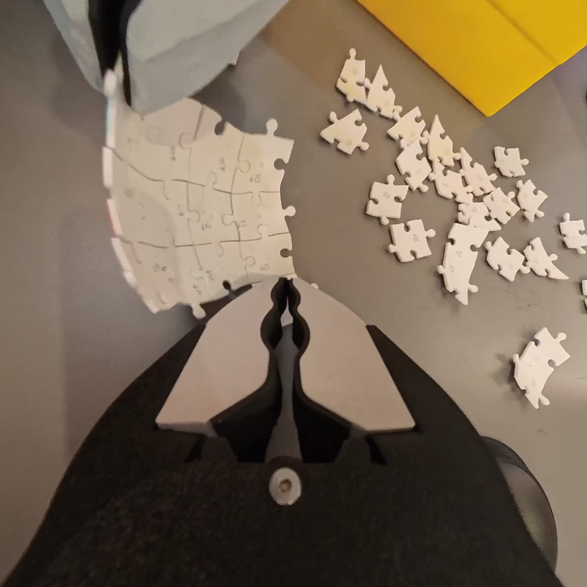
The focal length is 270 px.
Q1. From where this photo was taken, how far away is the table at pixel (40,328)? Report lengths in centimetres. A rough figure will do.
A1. 12cm

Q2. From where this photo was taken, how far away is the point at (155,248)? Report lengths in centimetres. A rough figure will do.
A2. 10cm

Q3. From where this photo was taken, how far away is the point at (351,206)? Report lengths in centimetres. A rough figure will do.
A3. 18cm

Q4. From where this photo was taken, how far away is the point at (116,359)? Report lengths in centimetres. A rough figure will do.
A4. 12cm

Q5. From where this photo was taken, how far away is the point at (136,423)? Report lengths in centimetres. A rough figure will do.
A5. 6cm

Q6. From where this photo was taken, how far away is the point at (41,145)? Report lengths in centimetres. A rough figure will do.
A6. 14cm

